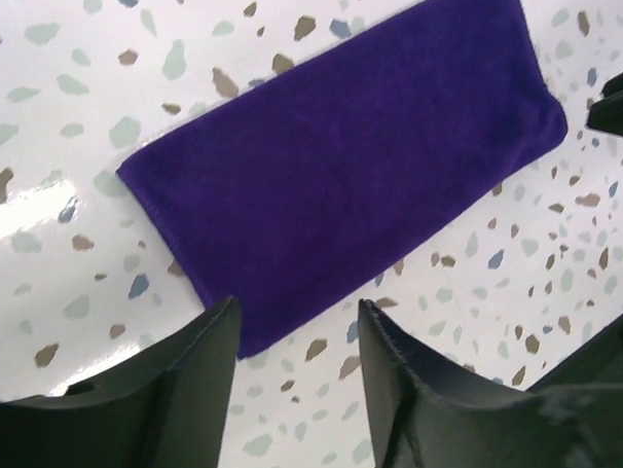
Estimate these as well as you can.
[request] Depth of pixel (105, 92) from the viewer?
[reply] approximately 22.9cm
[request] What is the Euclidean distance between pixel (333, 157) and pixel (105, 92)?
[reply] approximately 13.9cm
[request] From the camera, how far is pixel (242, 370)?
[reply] approximately 26.5cm
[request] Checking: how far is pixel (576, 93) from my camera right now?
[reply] approximately 34.3cm
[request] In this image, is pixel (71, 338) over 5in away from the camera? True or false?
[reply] true
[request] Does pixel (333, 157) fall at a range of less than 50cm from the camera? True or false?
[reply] true
